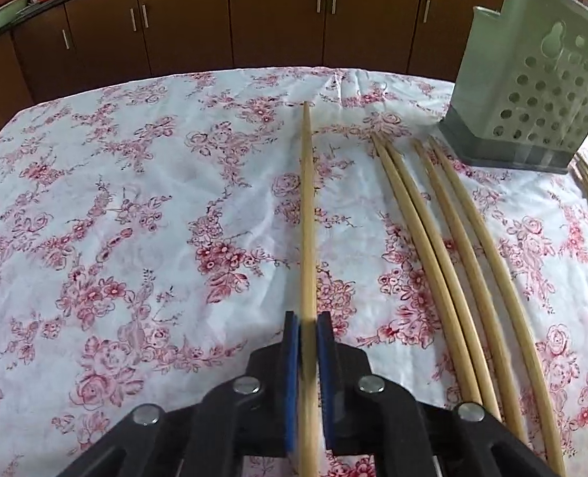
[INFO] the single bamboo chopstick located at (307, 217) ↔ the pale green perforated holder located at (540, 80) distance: 18 cm
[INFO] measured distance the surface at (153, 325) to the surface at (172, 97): 21 cm
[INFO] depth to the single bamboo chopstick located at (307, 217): 16 cm
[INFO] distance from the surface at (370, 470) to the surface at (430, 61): 150 cm
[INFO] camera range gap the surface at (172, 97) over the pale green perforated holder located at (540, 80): 11 cm
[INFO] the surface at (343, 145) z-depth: 21 cm
